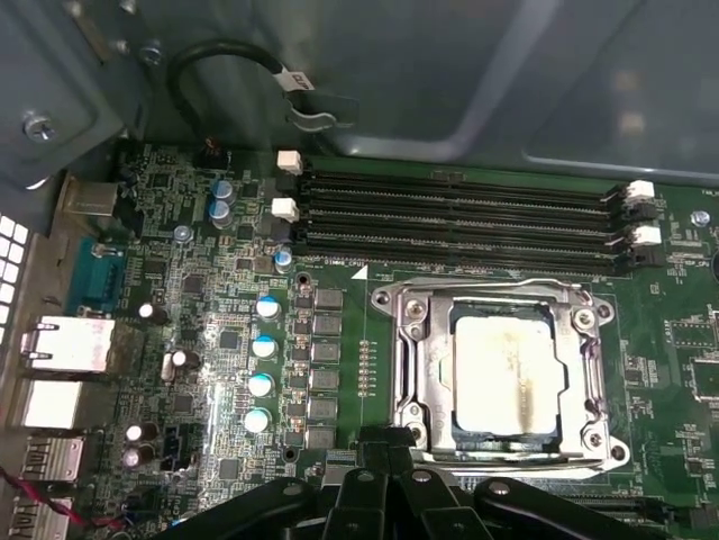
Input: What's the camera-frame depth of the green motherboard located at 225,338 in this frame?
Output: 17.3 centimeters
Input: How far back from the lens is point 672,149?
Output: 18.5 centimeters
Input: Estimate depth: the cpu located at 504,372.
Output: 17.1 centimeters
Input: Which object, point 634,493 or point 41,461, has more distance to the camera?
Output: point 634,493
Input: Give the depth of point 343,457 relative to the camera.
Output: 16.5 centimeters
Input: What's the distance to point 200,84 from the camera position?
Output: 15.7 centimeters
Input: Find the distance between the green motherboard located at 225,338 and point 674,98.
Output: 18.6 centimeters
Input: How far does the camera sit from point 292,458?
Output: 16.4 centimeters
